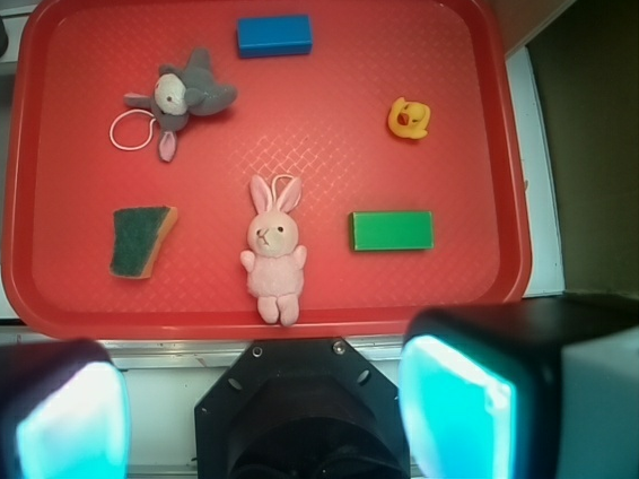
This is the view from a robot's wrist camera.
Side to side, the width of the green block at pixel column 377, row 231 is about 2.9 centimeters.
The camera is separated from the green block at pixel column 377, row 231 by 28.5 centimeters.
